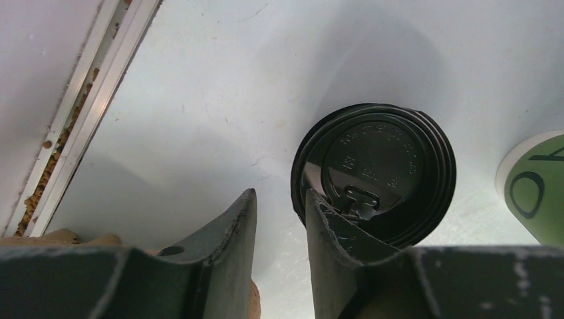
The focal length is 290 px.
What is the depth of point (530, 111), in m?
0.179
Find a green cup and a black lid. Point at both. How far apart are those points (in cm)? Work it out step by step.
Green cup: pixel (529, 179), depth ≈ 16.5 cm
Black lid: pixel (374, 159), depth ≈ 16.3 cm
Offset in the image plane ≈ 9.2 cm
Depth offset = 16.5 − 16.3 = 0.2 cm
Straight-line distance = √(offset in the image plane² + depth offset²) = √(9.2² + 0.2²) = 9.2 cm
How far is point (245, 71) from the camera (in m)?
0.185
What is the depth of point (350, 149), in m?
0.161
